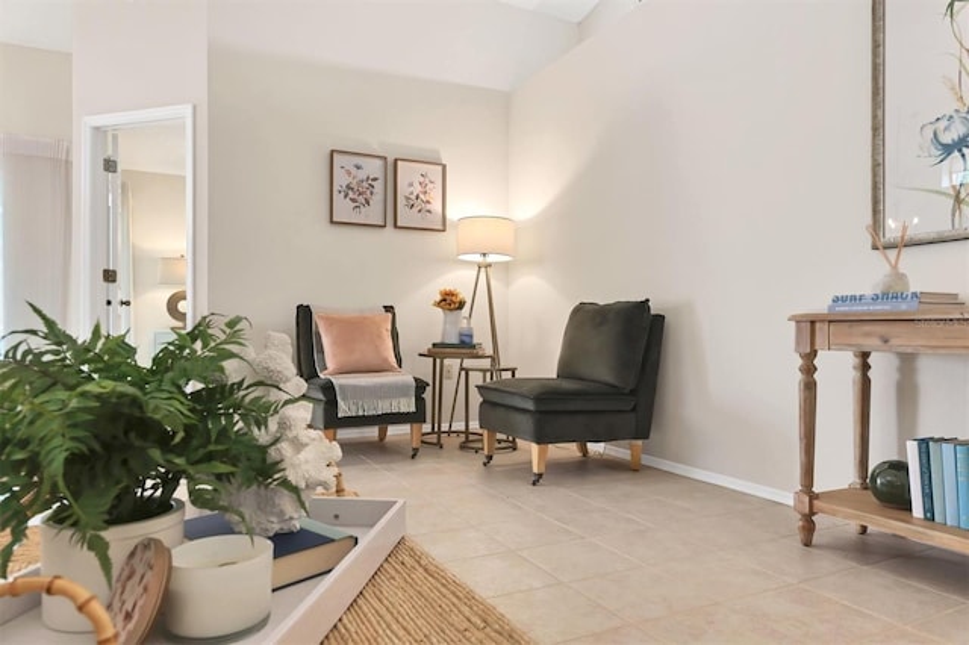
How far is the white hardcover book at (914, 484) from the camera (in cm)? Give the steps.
Endpoints: (912, 439), (917, 518)
True size ≈ 24.0 cm
Size in pixels = √((917 − 912)² + (518 − 439)²) = 79 px
Focal length ≈ 650 px
Depth = focal length × true size ÷ size in pixels = 650 × 24.0 ÷ 79 = 197.5 cm
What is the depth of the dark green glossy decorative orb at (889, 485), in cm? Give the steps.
Endpoints: (889, 459), (889, 507)
True size ≈ 15.4 cm
Size in pixels = 507 − 459 = 48 px
Depth = focal length × true size ÷ size in pixels = 650 × 15.4 ÷ 48 = 208.5 cm
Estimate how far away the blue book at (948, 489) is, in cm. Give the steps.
Endpoints: (948, 440), (951, 526)
True size ≈ 24.8 cm
Size in pixels = √((951 − 948)² + (526 − 440)²) = 86 px
Depth = focal length × true size ÷ size in pixels = 650 × 24.8 ÷ 86 = 187.4 cm
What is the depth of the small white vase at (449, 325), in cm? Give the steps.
Endpoints: (451, 310), (450, 344)
True size ≈ 23.3 cm
Size in pixels = √((451 − 450)² + (344 − 310)²) = 34 px
Depth = focal length × true size ÷ size in pixels = 650 × 23.3 ÷ 34 = 445.4 cm
